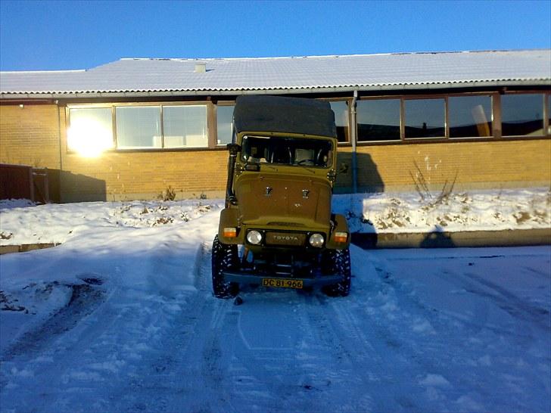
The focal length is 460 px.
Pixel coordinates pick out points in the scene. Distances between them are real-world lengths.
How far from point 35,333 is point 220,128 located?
413 inches

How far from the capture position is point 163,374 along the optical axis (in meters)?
4.16

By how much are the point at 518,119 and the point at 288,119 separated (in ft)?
37.3

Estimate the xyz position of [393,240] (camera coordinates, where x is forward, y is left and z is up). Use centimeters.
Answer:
(1112, -285, -83)

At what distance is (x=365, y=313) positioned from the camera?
238 inches

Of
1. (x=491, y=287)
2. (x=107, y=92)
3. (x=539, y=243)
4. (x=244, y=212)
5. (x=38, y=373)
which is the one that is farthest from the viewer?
(x=107, y=92)

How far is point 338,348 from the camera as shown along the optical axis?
4.85m

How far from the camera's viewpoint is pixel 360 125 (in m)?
15.1

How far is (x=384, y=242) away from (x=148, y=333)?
281 inches

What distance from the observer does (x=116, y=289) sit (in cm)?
679

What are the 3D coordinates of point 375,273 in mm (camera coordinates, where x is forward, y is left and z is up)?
(8023, -1725, -1161)

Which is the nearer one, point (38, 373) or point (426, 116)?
point (38, 373)

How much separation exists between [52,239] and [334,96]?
9.45m

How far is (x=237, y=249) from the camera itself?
661 cm

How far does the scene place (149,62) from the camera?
785 inches

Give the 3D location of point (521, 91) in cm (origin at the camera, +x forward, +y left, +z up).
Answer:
(1529, -814, 379)

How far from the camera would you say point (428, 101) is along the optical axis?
1518cm

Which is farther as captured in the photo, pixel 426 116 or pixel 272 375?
pixel 426 116

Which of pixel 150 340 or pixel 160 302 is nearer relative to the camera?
pixel 150 340

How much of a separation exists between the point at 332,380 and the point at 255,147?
3.97 m

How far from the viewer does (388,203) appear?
39.8 ft

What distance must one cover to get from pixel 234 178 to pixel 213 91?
7.71 meters

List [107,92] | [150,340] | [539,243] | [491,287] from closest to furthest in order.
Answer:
[150,340] < [491,287] < [539,243] < [107,92]
